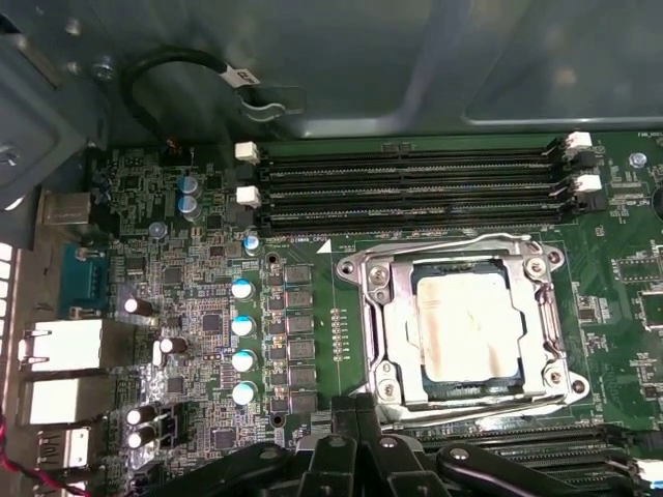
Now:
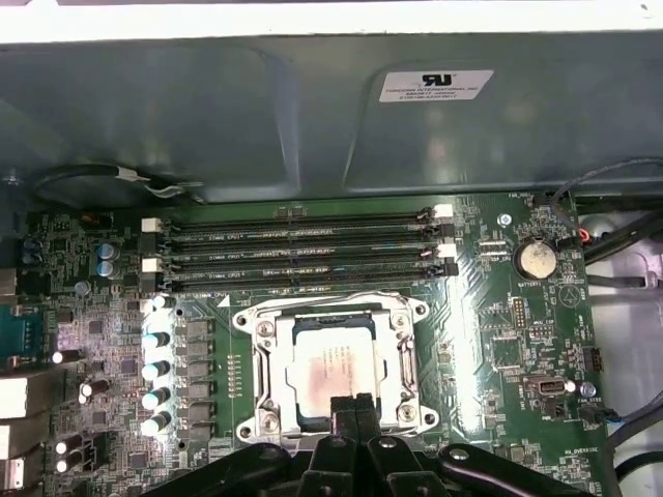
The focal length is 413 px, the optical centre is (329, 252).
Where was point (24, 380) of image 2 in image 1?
[98, 322]
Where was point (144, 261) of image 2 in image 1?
[240, 190]
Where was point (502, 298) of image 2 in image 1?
[646, 247]
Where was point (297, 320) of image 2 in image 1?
[416, 266]
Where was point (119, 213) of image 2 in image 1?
[200, 149]
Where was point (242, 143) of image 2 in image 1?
[392, 15]
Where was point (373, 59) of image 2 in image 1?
out of view
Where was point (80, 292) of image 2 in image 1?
[154, 235]
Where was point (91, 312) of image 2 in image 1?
[167, 258]
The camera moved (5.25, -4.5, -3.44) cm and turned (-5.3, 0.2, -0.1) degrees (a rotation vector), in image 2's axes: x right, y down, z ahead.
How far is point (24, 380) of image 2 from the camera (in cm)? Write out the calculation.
In image 1: (98, 322)
Lens distortion: small
Without the rotation = (98, 322) rotated by (5.3, -0.2, 0.1) degrees = (99, 283)
Parallax in y = 283 − 380 = -97 px
Pixels from centre = 283 − 252 = 31 px
Depth = (focal length × move down − pixels from centre × move ahead) / parallax = (413 × (-4.5) − 31 × (-3.44)) / (-97) = (-1858.5 − (-106.64)) / (-97) = -1751.86 / (-97) = 18.1 cm
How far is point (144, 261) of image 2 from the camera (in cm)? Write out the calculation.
In image 1: (240, 190)
Lens distortion: small
Without the rotation = (240, 190) rotated by (5.3, -0.2, 0.1) degrees = (237, 150)
Parallax in y = 150 − 261 = -111 px
Pixels from centre = 150 − 252 = -102 px
Depth = (focal length × move down − pixels from centre × move ahead) / parallax = (413 × (-4.5) − (-102) × (-3.44)) / (-111) = (-1858.5 − 350.88) / (-111) = -2209.38 / (-111) = 19.9 cm
